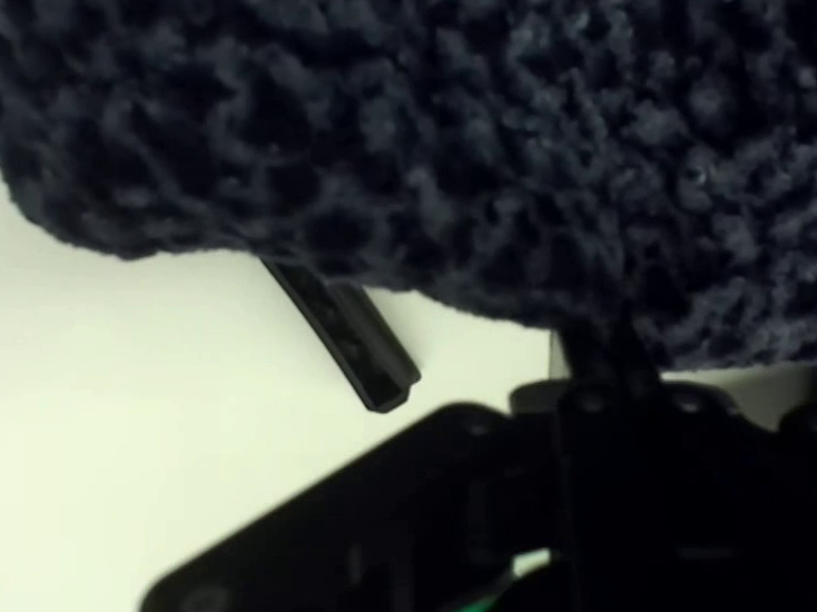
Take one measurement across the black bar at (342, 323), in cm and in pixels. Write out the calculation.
True size ~ 2.1 cm
Opposite edges: (319, 340), (372, 302)
Size in the image = sqrt((372 - 319)**2 + (340 - 302)**2) = 65 px
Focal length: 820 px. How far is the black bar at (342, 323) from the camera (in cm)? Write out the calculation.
Depth = focal length * true size / size in the image = 820 * 2.1 / 65 = 26.5 cm
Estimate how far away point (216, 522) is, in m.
0.283
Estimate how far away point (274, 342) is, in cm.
26.4
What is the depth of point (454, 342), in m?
0.267
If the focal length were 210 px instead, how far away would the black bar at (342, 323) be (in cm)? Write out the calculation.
Depth = focal length * true size / size in the image = 210 * 2.1 / 65 = 6.8 cm
